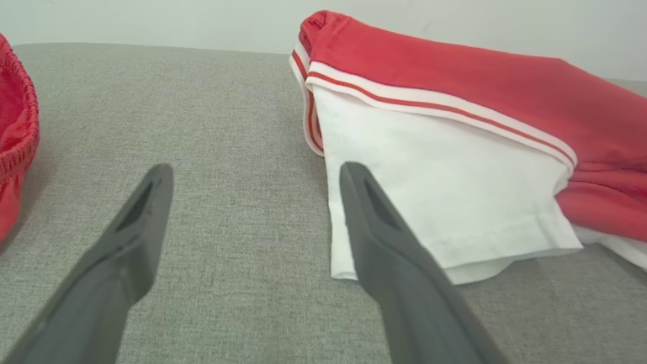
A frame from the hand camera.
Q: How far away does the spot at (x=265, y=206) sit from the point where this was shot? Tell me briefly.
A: Somewhere near 0.250 metres.
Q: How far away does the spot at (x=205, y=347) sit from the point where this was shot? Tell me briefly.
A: Somewhere near 0.183 metres.
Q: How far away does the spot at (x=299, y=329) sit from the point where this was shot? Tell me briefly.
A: Somewhere near 0.198 metres.
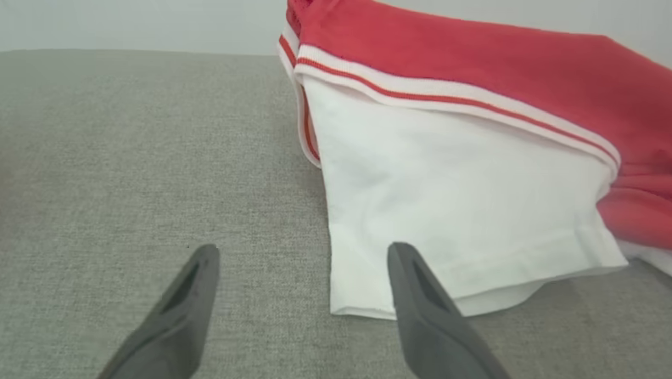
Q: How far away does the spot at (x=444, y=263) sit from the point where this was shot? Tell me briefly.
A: Somewhere near 0.179 metres.
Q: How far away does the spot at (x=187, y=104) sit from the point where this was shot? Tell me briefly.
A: Somewhere near 0.310 metres.
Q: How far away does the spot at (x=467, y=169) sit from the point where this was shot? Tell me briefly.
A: Somewhere near 0.200 metres.
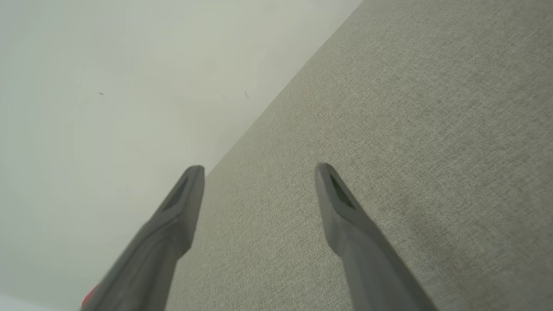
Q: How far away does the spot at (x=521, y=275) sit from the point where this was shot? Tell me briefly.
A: Somewhere near 0.116 metres.
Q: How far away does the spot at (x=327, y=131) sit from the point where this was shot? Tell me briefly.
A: Somewhere near 0.268 metres.
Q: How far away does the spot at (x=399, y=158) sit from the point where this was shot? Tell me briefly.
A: Somewhere near 0.190 metres.
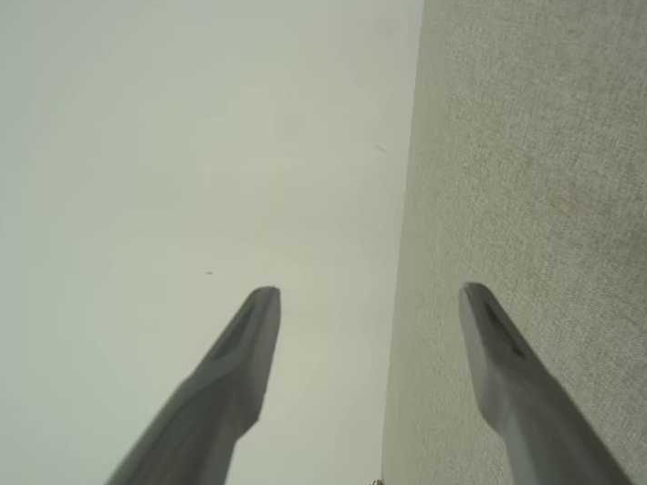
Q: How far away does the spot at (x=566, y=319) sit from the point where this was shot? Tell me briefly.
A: Somewhere near 0.161 metres.
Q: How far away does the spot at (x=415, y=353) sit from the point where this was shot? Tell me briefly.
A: Somewhere near 0.371 metres.
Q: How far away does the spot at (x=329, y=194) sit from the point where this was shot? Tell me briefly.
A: Somewhere near 0.663 metres.
